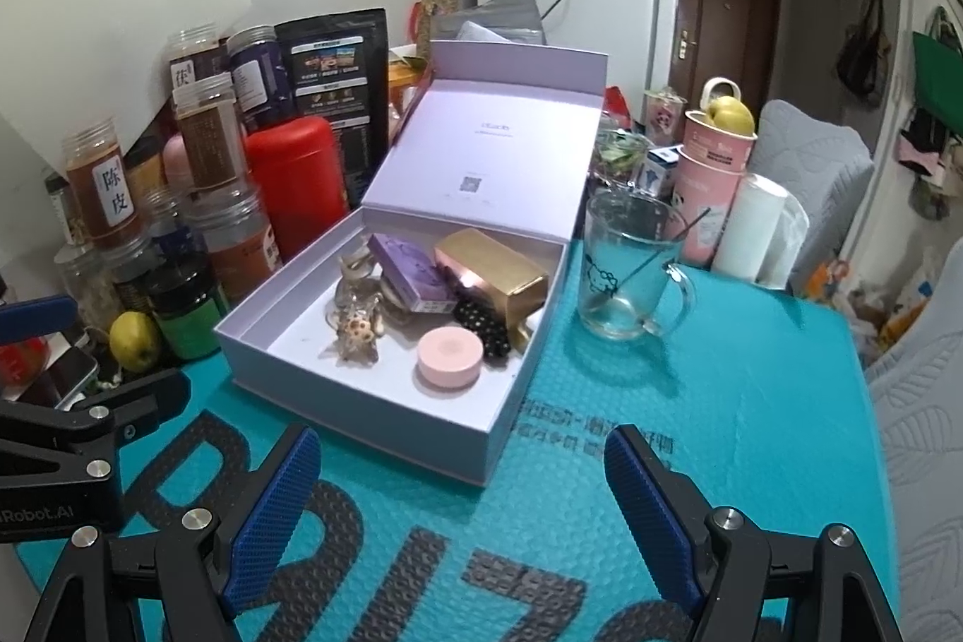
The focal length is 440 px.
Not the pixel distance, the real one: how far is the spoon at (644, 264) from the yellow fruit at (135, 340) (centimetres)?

43.9 centimetres

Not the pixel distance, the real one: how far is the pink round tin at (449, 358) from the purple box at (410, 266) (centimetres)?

9.6 centimetres

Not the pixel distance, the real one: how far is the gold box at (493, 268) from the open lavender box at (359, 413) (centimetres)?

15.6 centimetres

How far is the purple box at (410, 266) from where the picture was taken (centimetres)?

37.1 centimetres

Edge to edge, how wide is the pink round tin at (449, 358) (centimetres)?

4.9 centimetres

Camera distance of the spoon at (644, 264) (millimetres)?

310 millimetres

